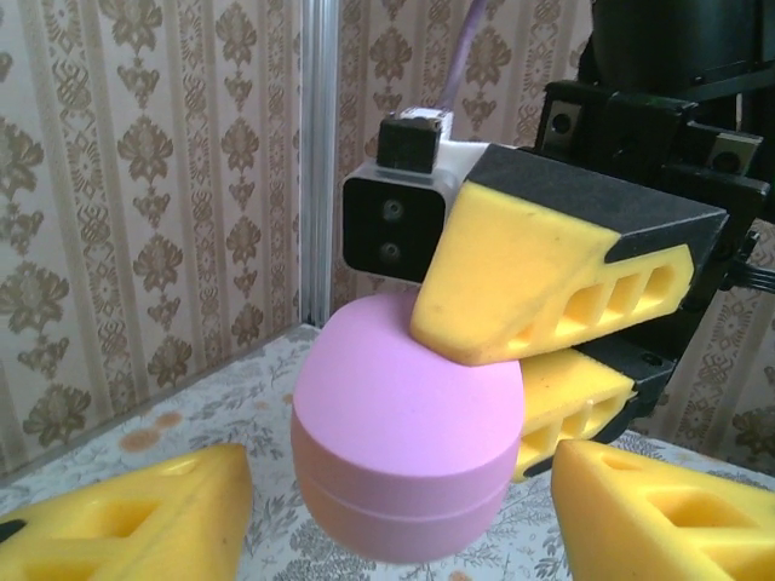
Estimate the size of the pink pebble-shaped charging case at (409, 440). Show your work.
Actual size ~ 4.0 cm
Endpoints: (302, 368), (500, 501)
Size in pixels = sqrt((500 - 302)**2 + (501 - 368)**2) = 239 px
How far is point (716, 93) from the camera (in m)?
0.173
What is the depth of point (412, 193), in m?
0.172
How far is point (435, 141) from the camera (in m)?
0.173
